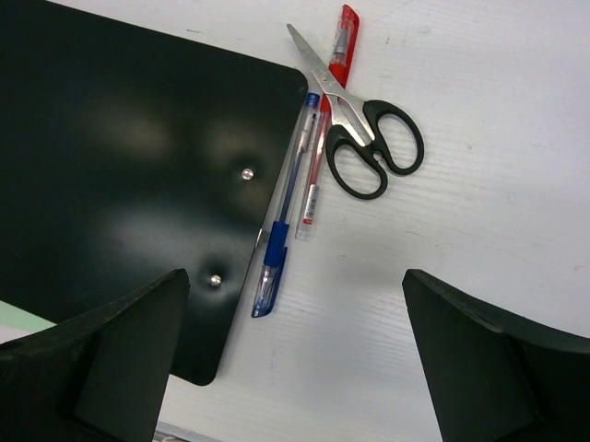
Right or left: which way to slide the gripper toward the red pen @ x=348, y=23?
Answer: Right.
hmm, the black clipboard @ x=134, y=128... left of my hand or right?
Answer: Left.
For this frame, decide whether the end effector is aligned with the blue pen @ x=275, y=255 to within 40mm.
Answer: No.
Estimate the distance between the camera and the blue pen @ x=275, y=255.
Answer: About 233mm.
